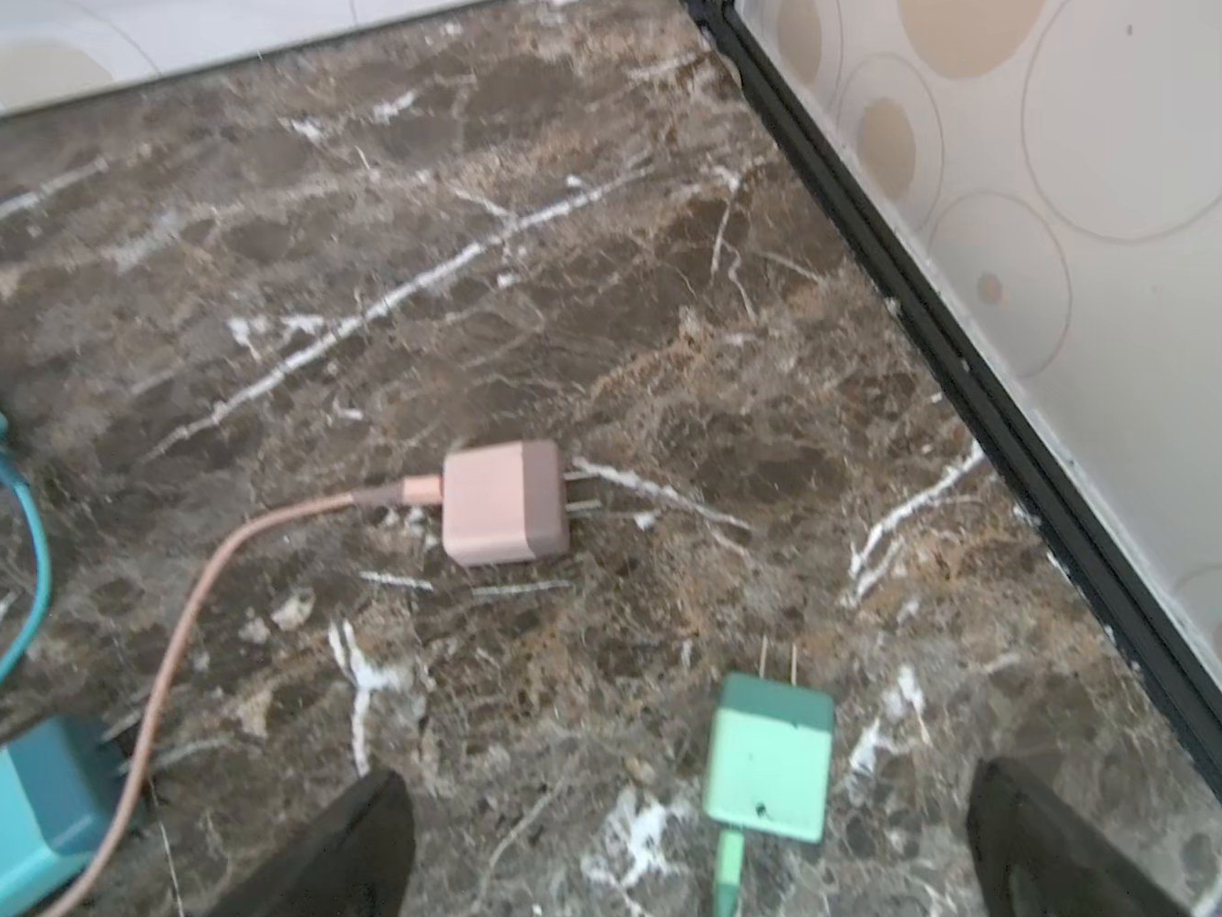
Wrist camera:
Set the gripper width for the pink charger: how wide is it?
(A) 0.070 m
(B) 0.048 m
(B)
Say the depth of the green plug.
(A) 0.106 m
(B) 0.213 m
(B)
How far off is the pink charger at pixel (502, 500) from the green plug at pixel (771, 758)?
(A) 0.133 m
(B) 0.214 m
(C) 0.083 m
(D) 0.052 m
(A)
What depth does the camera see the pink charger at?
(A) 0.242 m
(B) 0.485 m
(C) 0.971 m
(A)
